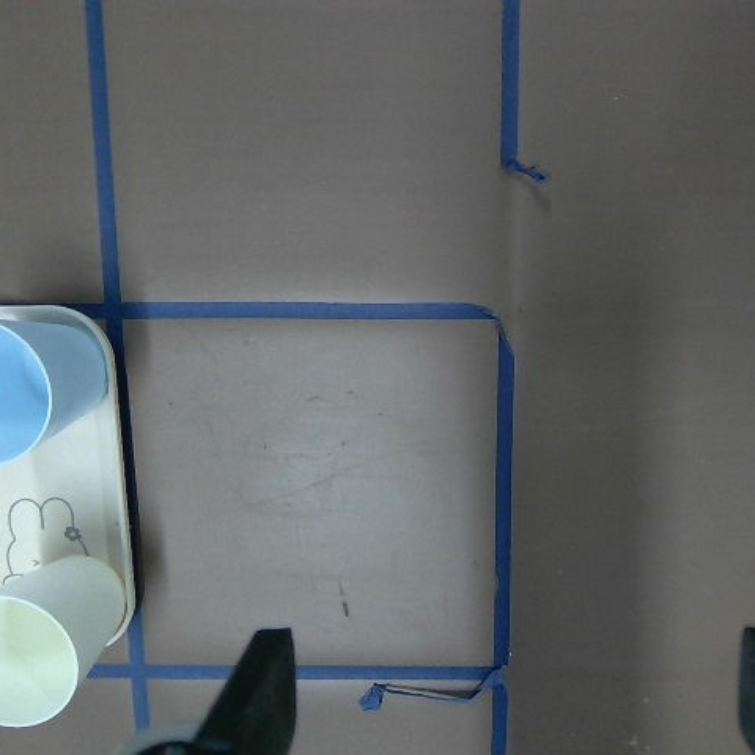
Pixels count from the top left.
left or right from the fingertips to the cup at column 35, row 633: left
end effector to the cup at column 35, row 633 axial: 0.281 m
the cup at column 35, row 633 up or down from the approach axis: down
